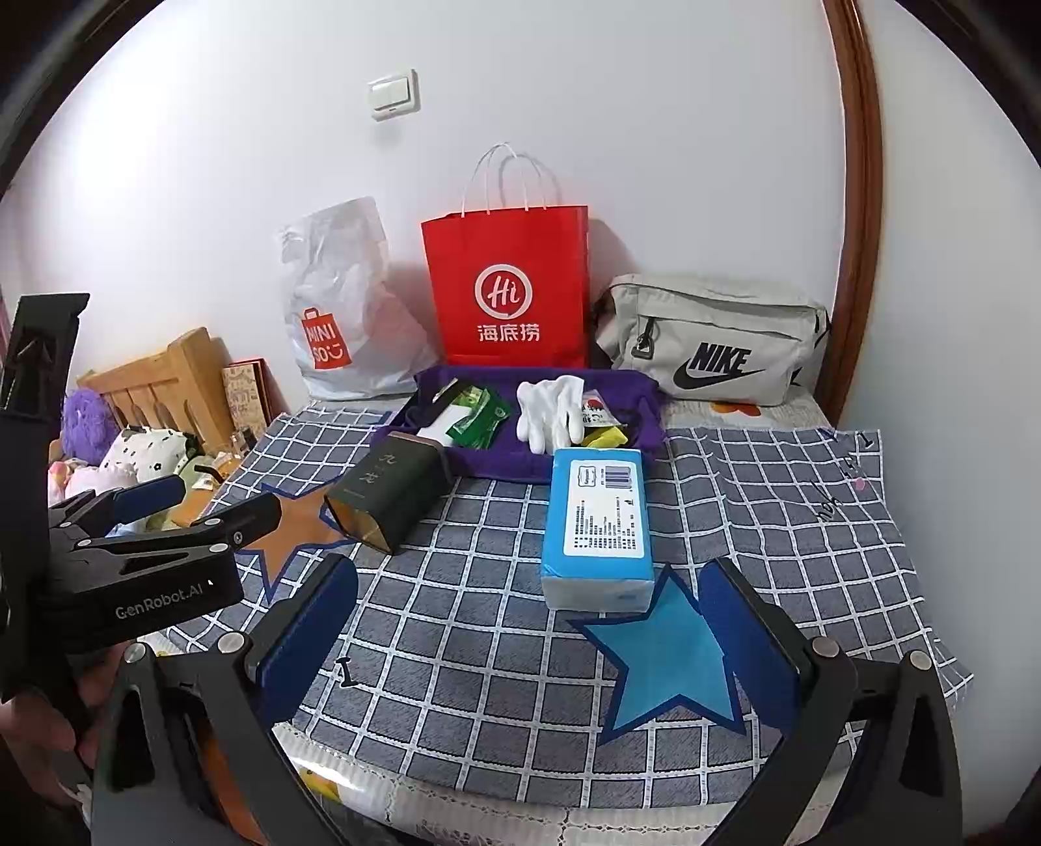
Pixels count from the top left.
Question: Before I do anything, I need to know how wide the blue tissue pack is. Tell me briefly.
Answer: About 0.086 m across.

Question: Say which is more distant from the camera: the blue tissue pack or the red paper bag near (507, 271). Tell me briefly.
Answer: The red paper bag.

